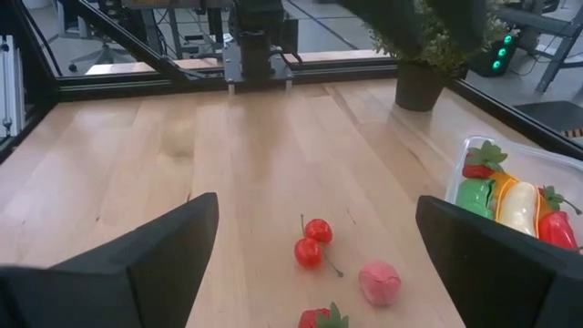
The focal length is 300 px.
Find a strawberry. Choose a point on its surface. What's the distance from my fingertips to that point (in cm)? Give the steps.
Where the fingertips would meet: at (319, 213), depth ≈ 10.9 cm
Strawberry: at (485, 158), depth ≈ 30.7 cm
Ahead = object depth - fingertip depth = 30.7 - 10.9 = 19.8 cm
Right of the fingertips ≈ 19.3 cm
Down from the fingertips ≈ -2.4 cm
Straight-line distance = √(ahead² + right² + down²) = √(19.8² + 19.3² + (-2.4)²) = 27.8 cm
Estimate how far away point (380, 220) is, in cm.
30.6
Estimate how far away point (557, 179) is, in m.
0.302
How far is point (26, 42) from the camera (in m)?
0.456
